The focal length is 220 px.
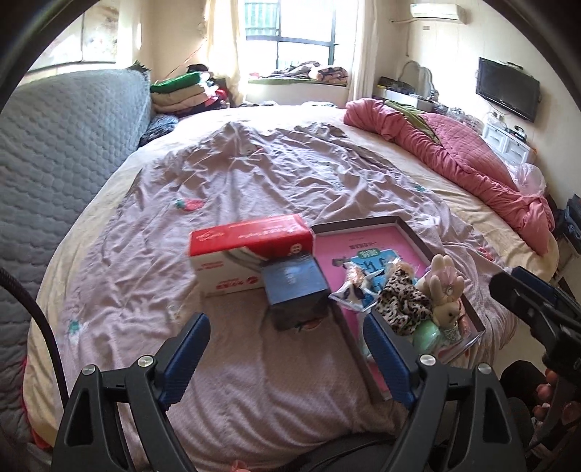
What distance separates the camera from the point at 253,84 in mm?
2225

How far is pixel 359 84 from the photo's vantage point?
2.268 metres

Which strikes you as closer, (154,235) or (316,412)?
(316,412)

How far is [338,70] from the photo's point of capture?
223.7 centimetres

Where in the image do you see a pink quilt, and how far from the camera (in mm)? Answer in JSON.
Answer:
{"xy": [454, 153], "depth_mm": 699}

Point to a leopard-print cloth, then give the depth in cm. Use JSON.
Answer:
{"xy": [401, 303], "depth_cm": 25.0}

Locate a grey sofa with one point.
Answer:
(55,153)

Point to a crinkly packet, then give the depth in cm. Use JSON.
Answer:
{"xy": [352, 289], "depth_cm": 29.2}

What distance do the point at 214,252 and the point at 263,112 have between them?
140.0 cm

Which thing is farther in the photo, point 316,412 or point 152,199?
point 152,199

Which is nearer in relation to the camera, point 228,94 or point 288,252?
point 288,252

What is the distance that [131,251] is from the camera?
1.247 feet

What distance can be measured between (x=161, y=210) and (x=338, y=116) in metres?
1.382

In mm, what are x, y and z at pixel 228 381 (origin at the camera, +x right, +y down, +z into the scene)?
(-74, 158, 237)

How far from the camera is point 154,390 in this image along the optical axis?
58 millimetres

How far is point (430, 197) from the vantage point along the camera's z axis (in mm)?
547

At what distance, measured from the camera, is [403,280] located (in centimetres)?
27.8

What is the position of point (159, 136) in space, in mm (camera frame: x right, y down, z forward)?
(-761, -692, 1020)

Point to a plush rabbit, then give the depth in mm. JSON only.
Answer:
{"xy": [445, 294], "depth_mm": 253}

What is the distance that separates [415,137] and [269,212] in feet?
2.815

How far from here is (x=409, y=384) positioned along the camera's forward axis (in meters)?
0.061

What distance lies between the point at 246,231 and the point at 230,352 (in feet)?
0.566

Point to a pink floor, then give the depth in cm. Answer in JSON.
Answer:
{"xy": [367, 241], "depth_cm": 41.7}
